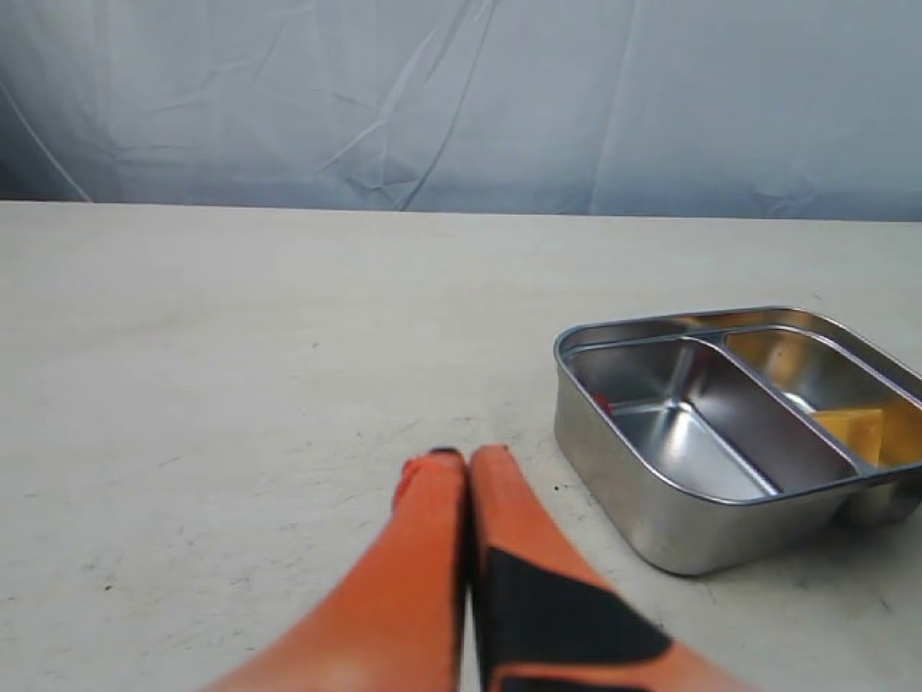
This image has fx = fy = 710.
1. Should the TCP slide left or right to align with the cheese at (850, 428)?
For alignment with the cheese at (850, 428), the direction of travel is right.
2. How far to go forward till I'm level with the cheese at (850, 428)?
Measured along the approach axis, the fingertips are short of the cheese at (850, 428) by 10.2 inches.
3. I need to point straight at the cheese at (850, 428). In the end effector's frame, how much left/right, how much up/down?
Aligning the claw with the cheese at (850, 428) in the end effector's frame takes 8.7 inches to the right and 5.3 inches down.
